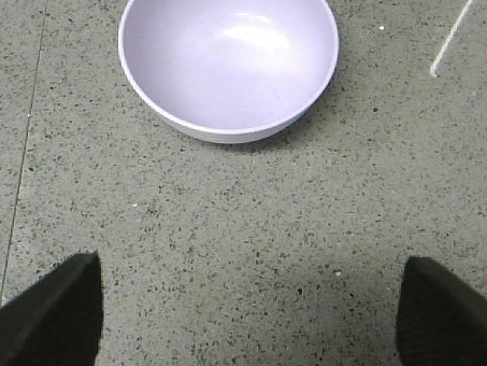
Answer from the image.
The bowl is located 282mm from the end effector's fingertips.
